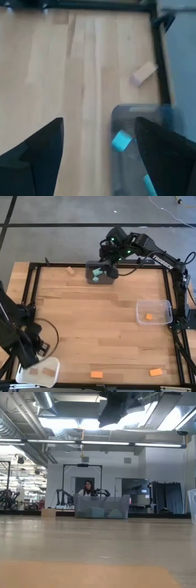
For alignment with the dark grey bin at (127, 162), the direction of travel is right.
